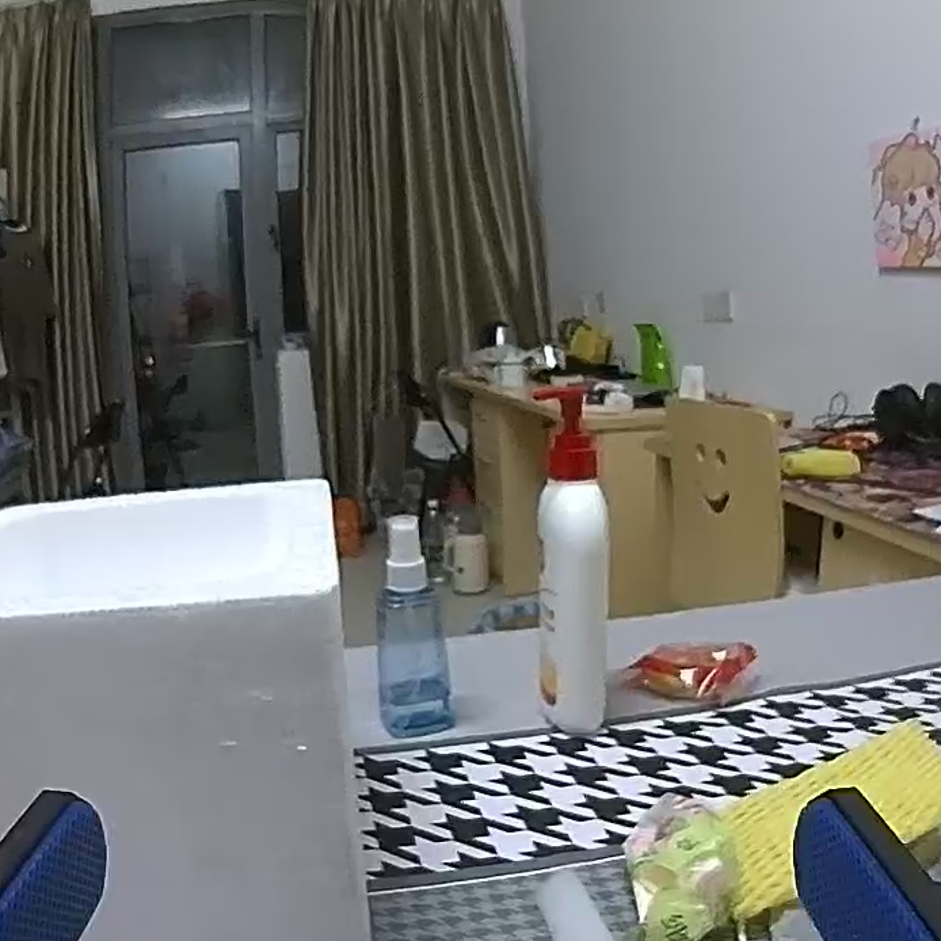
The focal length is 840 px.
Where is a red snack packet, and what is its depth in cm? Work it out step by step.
Position in the image: (678, 670)
Endpoints: (627, 672), (749, 672)
Span in the image = 749 - 627 = 122 px
Real span ≈ 7.9 cm
Distance from the camera = focal length * real span / span in the image = 840 * 7.9 / 122 = 54.4 cm
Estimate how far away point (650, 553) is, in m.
1.981
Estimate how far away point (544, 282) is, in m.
3.808
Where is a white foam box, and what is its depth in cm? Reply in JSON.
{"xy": [143, 658], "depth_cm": 24.1}
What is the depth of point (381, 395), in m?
3.800
